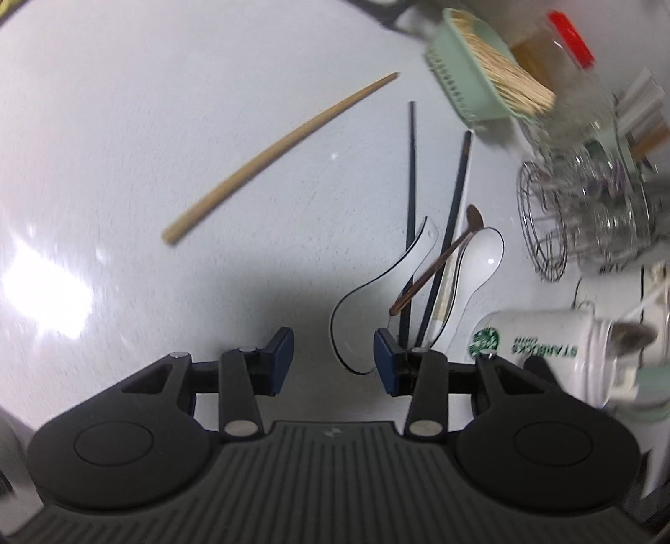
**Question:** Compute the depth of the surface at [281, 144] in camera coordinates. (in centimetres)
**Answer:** Approximately 18.5cm.

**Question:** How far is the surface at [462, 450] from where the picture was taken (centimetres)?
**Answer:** Approximately 5.0cm.

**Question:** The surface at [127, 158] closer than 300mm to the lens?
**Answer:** Yes.

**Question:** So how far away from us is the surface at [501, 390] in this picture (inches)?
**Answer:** Approximately 2.8in.

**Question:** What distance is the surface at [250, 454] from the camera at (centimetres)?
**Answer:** Approximately 5.1cm.

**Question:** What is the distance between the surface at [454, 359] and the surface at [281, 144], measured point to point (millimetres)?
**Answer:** Approximately 208mm.

